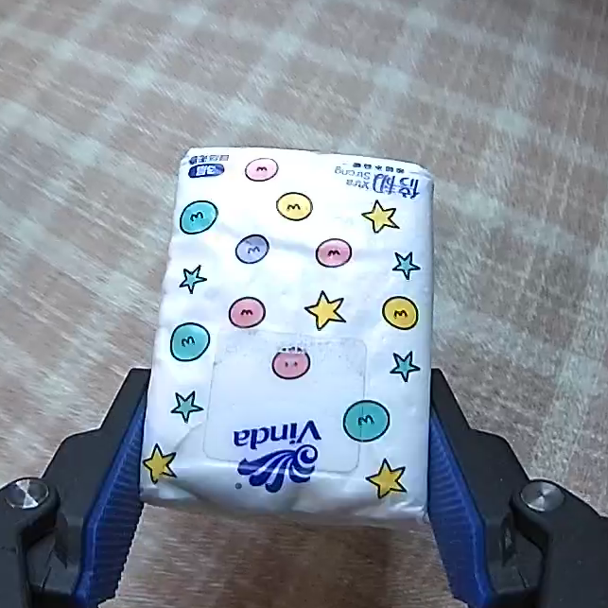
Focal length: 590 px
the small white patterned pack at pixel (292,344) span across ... 4.9 centimeters
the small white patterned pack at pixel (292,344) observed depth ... 10.0 centimeters
